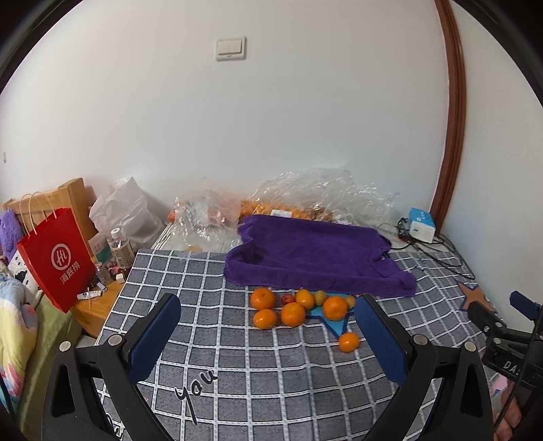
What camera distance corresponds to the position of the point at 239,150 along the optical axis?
58.8 centimetres

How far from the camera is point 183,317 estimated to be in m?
0.307

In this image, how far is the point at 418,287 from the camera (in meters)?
0.370

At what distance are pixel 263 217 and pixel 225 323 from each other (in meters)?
0.302

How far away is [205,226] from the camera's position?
1.601 feet

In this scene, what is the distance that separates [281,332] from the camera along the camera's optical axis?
0.976 feet

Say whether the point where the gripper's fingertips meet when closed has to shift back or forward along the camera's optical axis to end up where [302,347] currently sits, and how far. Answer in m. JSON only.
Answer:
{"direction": "forward", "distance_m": 0.138}

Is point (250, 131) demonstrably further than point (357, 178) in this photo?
No

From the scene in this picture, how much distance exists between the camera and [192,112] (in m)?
0.522

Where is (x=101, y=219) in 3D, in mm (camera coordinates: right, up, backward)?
(-490, 47, -471)

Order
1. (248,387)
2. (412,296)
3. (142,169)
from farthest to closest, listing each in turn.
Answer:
(142,169) > (412,296) > (248,387)

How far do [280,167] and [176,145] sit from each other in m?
0.339

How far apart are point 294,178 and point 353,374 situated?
1.625 feet

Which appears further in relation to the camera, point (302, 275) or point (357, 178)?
point (357, 178)

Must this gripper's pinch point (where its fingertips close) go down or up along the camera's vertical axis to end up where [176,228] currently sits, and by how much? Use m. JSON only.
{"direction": "up", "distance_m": 0.051}

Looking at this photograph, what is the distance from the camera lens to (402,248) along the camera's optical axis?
501 mm

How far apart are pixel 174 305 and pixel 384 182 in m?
0.724

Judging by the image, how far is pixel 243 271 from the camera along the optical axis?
0.372 m

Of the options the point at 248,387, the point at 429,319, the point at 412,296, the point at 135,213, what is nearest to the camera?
the point at 248,387

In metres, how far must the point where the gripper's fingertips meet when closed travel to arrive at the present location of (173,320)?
0.062

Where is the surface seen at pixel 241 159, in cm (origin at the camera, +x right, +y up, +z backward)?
(-8.2, 23.0, -60.3)

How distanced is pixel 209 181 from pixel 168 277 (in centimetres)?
36.5

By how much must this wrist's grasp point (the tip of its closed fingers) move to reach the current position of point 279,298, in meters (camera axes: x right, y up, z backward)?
(0.020, -0.076, -0.227)

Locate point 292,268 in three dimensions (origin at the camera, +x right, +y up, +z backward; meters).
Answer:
(0.048, -0.067, -0.419)

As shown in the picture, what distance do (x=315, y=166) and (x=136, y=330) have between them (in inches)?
24.81

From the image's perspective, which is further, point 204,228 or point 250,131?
point 250,131

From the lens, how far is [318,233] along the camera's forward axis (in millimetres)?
532
